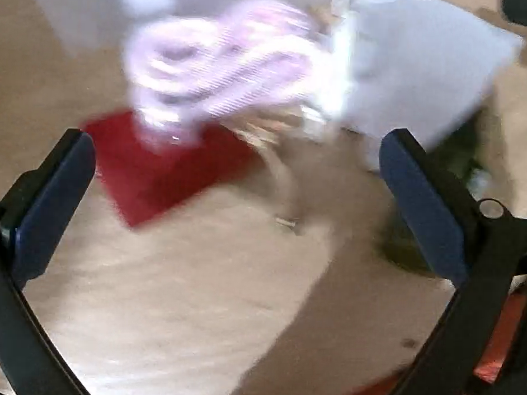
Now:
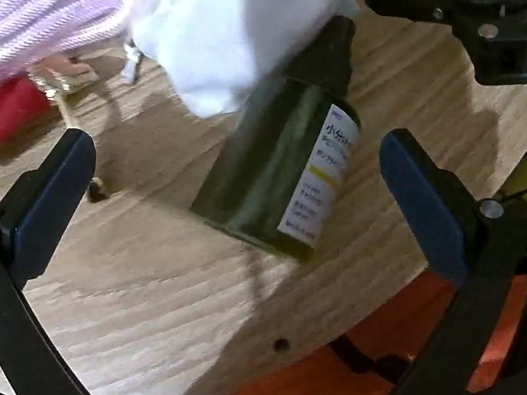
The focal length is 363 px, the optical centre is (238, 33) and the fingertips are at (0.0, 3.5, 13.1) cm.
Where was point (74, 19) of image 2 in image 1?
[270, 82]
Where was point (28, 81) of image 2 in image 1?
[227, 131]
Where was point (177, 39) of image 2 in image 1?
[370, 113]
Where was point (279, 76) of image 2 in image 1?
[444, 148]
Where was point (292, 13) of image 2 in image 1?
[455, 101]
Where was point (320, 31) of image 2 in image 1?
[471, 117]
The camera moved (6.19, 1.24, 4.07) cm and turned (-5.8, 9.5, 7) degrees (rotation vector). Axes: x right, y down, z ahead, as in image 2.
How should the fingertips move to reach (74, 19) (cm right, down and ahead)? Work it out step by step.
Match in image 1: (270, 82)
Lens distortion: too large to triangulate
Depth: about 15.2 cm
Right of the camera: about -7.4 cm
Down from the camera: about -0.6 cm
Offset = (right, down, depth) - fingertips = (-7.4, -0.6, 15.2) - (0.0, 3.5, 13.1) = (-7.4, -4.1, 2.1) cm
Would the fingertips close on that exact spot? no
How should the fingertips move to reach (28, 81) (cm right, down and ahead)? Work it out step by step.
Match in image 1: (227, 131)
Lens distortion: too large to triangulate
Depth: about 13.6 cm
Right of the camera: about -9.0 cm
Down from the camera: about 2.1 cm
Offset = (right, down, depth) - fingertips = (-9.0, 2.1, 13.6) - (0.0, 3.5, 13.1) = (-9.0, -1.4, 0.5) cm
Would the fingertips close on that exact spot? no
